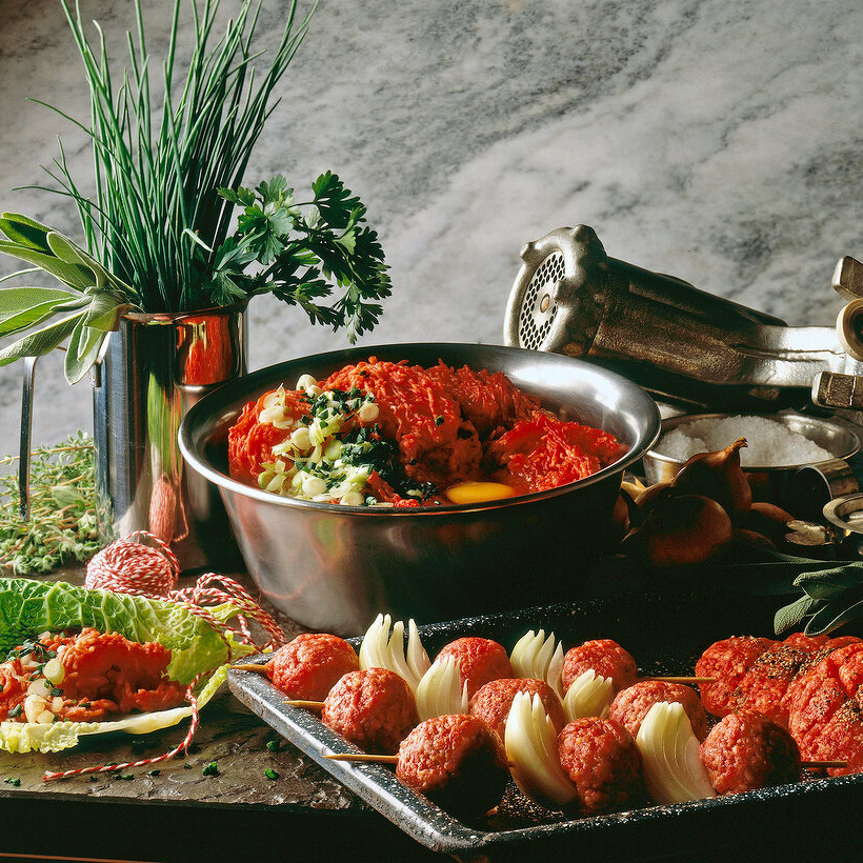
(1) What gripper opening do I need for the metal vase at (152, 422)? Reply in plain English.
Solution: The width across the metal vase at (152, 422) works out to 0.082 m.
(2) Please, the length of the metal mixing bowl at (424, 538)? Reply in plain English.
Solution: End to end, the metal mixing bowl at (424, 538) spans about 0.197 m.
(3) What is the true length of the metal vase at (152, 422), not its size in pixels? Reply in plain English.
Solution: The span of the metal vase at (152, 422) along its longest direction is 0.131 m.
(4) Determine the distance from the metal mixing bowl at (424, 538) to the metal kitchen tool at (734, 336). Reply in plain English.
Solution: Between the metal mixing bowl at (424, 538) and the metal kitchen tool at (734, 336), the distance is 0.323 m.
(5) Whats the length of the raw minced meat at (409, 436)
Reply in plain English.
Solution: The maximum extent of the raw minced meat at (409, 436) is roughly 0.194 m.
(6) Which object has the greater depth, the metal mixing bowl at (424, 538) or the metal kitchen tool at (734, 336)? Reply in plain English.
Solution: Of the metal mixing bowl at (424, 538) and the metal kitchen tool at (734, 336), the more distant from the viewpoint is the metal kitchen tool.
